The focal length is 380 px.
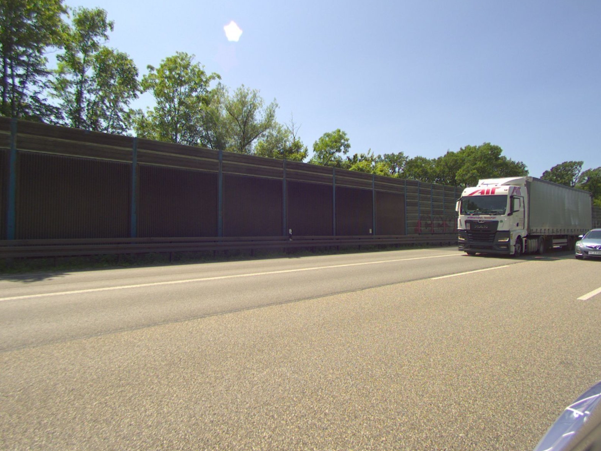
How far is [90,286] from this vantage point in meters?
8.62

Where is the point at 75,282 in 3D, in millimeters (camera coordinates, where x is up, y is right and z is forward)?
(-1371, -5613, 9100)

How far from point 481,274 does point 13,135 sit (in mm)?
15518

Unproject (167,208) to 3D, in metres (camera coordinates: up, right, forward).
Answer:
(0.67, -5.54, 15.44)

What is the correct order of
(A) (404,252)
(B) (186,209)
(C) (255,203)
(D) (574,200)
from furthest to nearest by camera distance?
(D) (574,200) > (A) (404,252) > (C) (255,203) > (B) (186,209)

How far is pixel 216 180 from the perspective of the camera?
1717cm

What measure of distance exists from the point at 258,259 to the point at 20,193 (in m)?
8.85

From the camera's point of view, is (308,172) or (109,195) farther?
(308,172)

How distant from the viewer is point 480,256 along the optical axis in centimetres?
1897

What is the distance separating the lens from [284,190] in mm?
20155

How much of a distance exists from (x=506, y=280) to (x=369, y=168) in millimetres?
19863

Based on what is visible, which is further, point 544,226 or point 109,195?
point 544,226

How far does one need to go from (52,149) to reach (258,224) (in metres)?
9.30

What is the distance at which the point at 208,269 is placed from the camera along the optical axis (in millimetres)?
12241

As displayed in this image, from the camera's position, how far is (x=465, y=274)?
11802 mm

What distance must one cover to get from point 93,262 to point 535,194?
69.1ft

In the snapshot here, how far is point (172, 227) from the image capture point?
51.2 ft

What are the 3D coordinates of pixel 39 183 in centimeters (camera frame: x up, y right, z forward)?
(137, -887, 1230)

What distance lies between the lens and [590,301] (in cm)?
781

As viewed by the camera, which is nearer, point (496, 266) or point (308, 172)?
point (496, 266)

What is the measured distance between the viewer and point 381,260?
52.3 feet

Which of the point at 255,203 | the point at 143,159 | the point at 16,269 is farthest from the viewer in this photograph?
the point at 255,203

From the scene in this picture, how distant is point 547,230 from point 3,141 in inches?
1009
